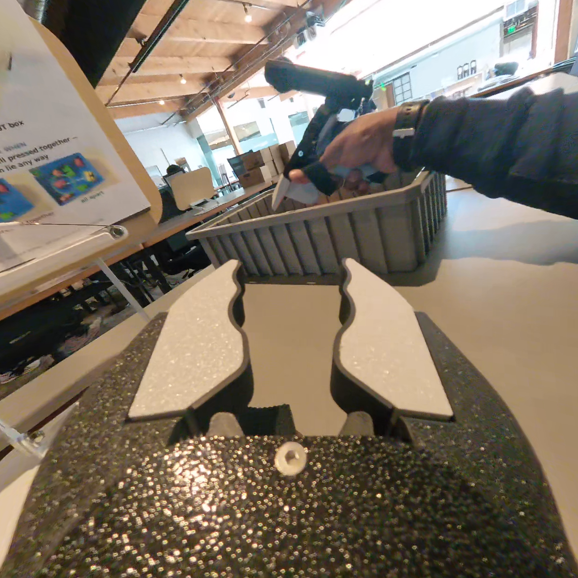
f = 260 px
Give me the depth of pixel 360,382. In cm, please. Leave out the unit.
6.7
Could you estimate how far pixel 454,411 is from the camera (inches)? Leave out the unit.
2.4
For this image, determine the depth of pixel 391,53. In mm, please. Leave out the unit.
4774
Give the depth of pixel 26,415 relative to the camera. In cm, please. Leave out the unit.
33.0
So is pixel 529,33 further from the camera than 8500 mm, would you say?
No.
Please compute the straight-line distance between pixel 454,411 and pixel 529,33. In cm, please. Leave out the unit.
661.9
